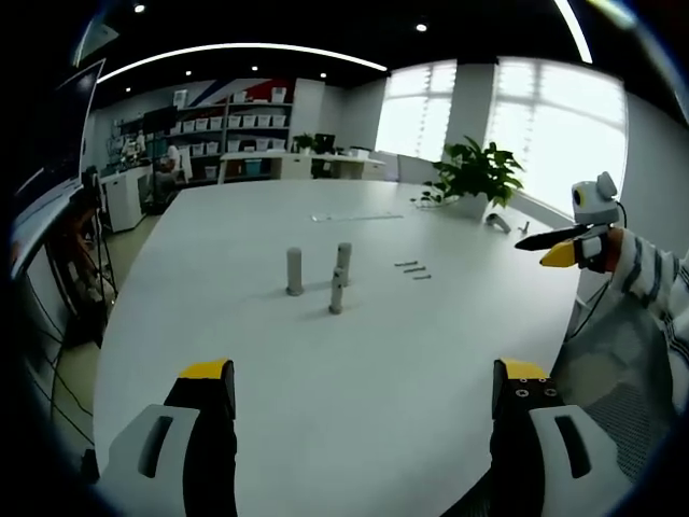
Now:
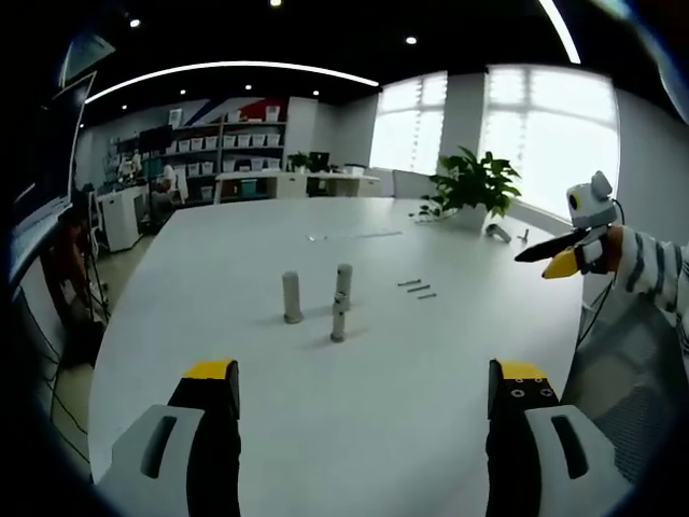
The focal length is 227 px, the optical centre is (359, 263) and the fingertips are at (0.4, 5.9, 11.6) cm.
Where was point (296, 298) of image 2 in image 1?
[298, 272]
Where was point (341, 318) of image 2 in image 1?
[340, 291]
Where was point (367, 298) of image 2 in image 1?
[365, 276]
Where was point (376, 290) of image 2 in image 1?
[374, 268]
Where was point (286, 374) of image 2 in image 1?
[286, 342]
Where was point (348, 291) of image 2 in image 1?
[346, 268]
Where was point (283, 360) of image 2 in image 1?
[284, 330]
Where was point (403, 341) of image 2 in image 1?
[397, 317]
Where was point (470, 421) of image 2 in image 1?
[465, 408]
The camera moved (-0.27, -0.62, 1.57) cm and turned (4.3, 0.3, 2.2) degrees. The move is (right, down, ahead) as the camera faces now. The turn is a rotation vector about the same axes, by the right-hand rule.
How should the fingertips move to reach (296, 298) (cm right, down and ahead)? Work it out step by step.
In image 1: (298, 272)
Lens distortion: small
Corrected for the turn = (298, 272) rotated by (-4.3, -0.3, -2.2) degrees = (297, 292)
Parallax in y = 292 - 298 = -6 px, too small to triangulate
Depth by eye: about 27.0 cm
Right of the camera: about -7.7 cm
Down from the camera: about 4.3 cm
Offset = (right, down, depth) - fingertips = (-7.7, 4.3, 27.0) - (0.4, 5.9, 11.6) = (-8.1, -1.6, 15.4) cm
Between the fingers? no
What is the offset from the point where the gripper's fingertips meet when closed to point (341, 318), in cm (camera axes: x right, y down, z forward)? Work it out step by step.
In image 1: (340, 291)
Lens distortion: small
Corrected for the turn = (340, 291) rotated by (-4.3, -0.3, -2.2) degrees = (340, 309)
Parallax in y = 309 - 318 = -9 px, too small to triangulate
Depth by eye: about 24.8 cm
Right of the camera = (x - centre x) * depth / focal length = (341 - 359) * 24.8 / 227 = -2.0 cm
Down from the camera = (y - centre y) * depth / focal length = (318 - 263) * 24.8 / 227 = 6.0 cm
Offset = (right, down, depth) - fingertips = (-2.0, 6.0, 24.8) - (0.4, 5.9, 11.6) = (-2.4, 0.1, 13.2) cm
Between the fingers? no
